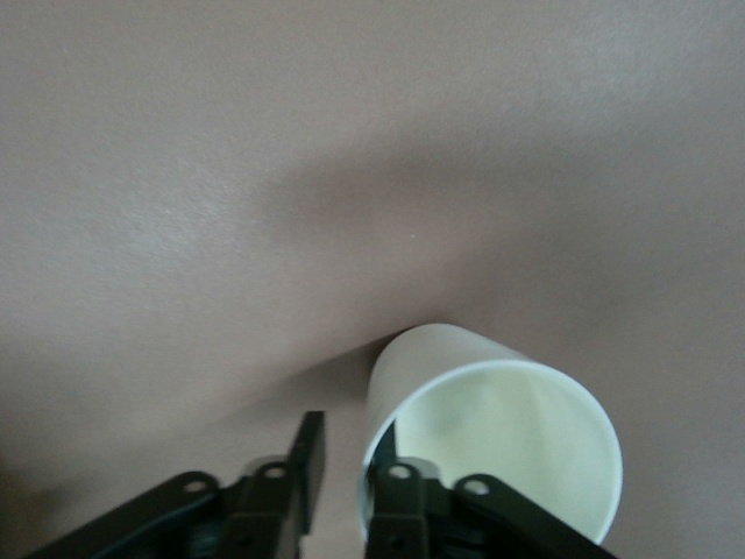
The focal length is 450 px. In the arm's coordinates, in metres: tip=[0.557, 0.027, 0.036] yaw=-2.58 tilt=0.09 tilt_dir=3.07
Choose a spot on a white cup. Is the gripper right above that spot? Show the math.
White cup: at (474, 408)
Going straight down, the gripper lands at: (346, 407)
Error right in the image ~ 0.059 m
Error up in the image ~ -0.003 m
Image right, in the arm's axes = (cos(yaw), sin(yaw)) = (cos(-2.58), sin(-2.58)) = (-0.846, -0.533)
Image up, in the arm's axes = (-sin(yaw), cos(yaw)) = (0.533, -0.846)
Move = error right * image right + error up * image up = 0.059 * (-0.846, -0.533) + (-0.003) * (0.533, -0.846) = (-0.052, -0.029) m
New position = tip + move = (0.557, 0.027) + (-0.052, -0.029) = (0.505, -0.002) m
Length of the move = sqrt((-0.052)**2 + (-0.029)**2) = 0.060 m
Lined up (within 0.02 m)? 0.060 >= 0.02, so no
